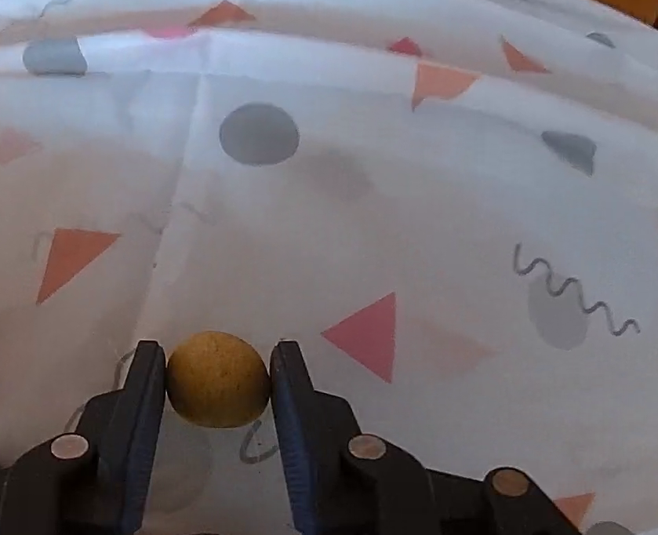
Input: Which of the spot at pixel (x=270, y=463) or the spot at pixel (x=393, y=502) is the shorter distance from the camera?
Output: The spot at pixel (x=393, y=502).
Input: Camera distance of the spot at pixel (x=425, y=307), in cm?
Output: 15.9 cm.
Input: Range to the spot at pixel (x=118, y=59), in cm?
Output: 17.0 cm.
